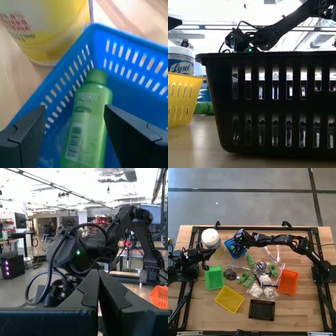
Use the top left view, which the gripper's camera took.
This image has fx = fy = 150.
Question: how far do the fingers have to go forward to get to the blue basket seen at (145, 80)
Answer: About 0.034 m.

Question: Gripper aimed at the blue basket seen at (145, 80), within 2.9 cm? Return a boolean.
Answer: false

